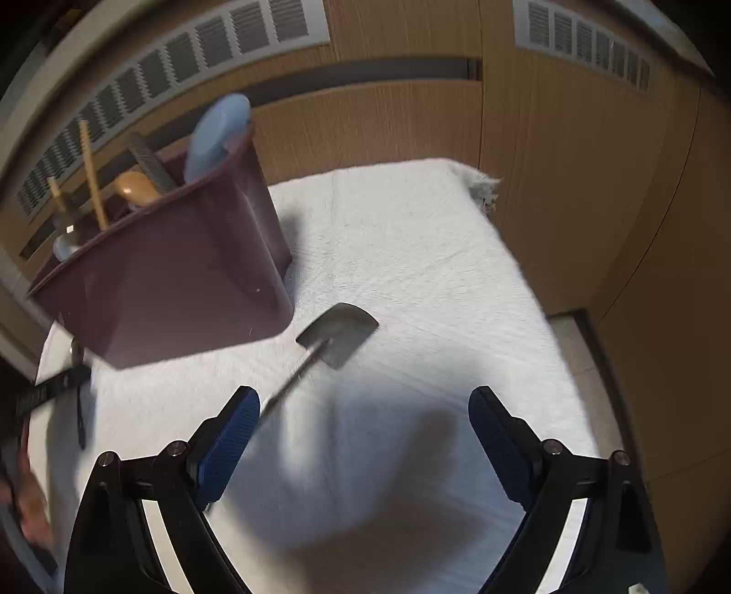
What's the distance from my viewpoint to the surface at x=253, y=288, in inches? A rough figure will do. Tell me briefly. 5 in from the camera.
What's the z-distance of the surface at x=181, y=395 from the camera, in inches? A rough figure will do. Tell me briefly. 6 in or so.
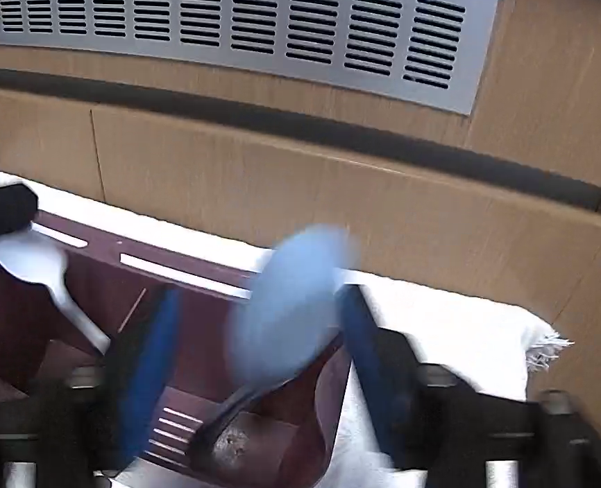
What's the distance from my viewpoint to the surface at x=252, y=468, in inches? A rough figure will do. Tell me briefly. 9 in from the camera.
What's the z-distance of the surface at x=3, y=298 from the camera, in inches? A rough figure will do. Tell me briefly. 8 in or so.
